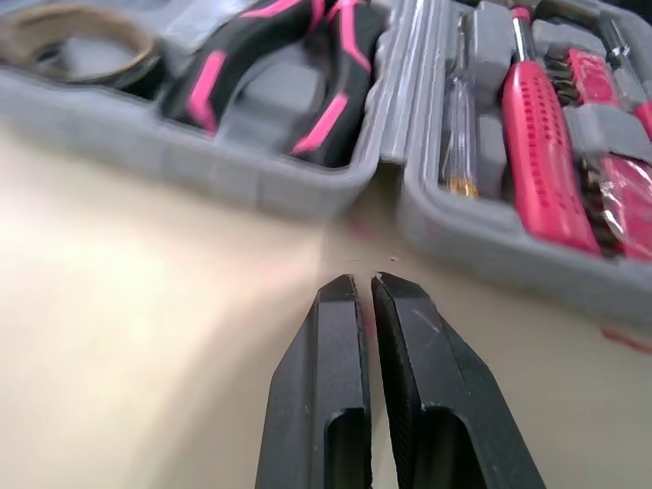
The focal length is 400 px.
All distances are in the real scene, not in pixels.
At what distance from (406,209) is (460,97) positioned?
0.209 feet

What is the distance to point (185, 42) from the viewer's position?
0.411 feet

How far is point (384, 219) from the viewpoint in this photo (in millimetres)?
119

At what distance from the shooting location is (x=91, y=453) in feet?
0.23

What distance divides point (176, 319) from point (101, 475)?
0.103ft

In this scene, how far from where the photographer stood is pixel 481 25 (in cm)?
17.4

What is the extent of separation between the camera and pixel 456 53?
0.16 metres

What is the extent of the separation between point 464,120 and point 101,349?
0.12 metres

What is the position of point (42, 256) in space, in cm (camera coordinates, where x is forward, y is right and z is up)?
(8.9, -6.5, -0.2)

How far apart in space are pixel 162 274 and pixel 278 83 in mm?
74

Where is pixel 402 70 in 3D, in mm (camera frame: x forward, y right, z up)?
(135, 25, 60)

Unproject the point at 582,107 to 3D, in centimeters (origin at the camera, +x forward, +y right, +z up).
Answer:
(15.2, 9.8, 5.4)

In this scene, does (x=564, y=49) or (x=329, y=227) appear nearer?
(x=329, y=227)

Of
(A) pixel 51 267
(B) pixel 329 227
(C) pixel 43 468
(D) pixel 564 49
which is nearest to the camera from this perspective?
(C) pixel 43 468

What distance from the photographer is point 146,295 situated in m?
0.09

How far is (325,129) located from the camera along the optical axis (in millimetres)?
108

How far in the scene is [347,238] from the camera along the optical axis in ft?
0.36

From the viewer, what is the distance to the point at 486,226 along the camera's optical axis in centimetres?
10.0

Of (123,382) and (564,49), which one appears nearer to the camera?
(123,382)

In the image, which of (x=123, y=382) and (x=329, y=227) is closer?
(x=123, y=382)

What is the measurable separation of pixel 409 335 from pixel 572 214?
7.1 cm

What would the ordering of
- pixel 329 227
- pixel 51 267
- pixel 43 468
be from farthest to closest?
pixel 329 227, pixel 51 267, pixel 43 468

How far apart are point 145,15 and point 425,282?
0.426 ft
